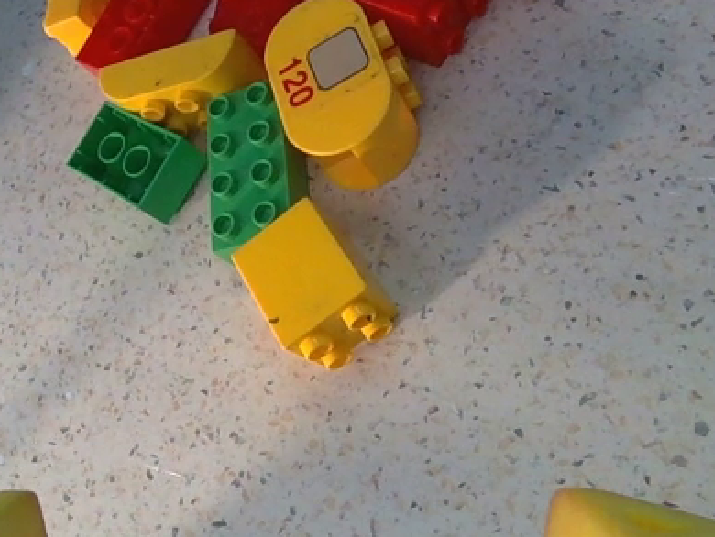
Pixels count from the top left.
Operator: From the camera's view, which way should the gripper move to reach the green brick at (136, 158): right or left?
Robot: left
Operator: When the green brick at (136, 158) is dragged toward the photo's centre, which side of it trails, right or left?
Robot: left
